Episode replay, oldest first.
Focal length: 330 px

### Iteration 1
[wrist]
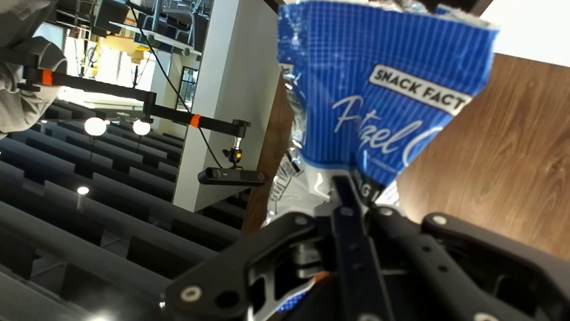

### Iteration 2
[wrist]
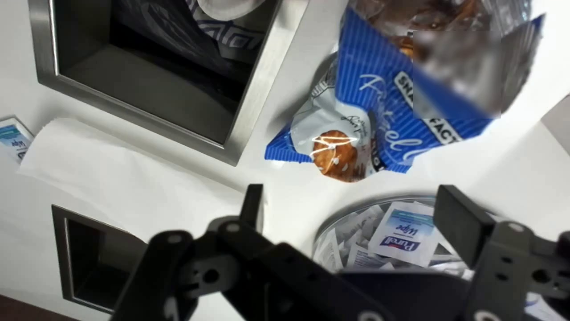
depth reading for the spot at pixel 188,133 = 30cm
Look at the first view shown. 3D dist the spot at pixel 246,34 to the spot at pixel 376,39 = 367cm
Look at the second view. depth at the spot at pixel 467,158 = 28cm
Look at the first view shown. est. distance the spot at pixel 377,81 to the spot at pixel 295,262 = 7cm
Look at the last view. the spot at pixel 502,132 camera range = 26cm
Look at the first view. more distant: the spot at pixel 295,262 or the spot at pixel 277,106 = the spot at pixel 277,106
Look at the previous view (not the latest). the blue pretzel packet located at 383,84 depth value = 12cm
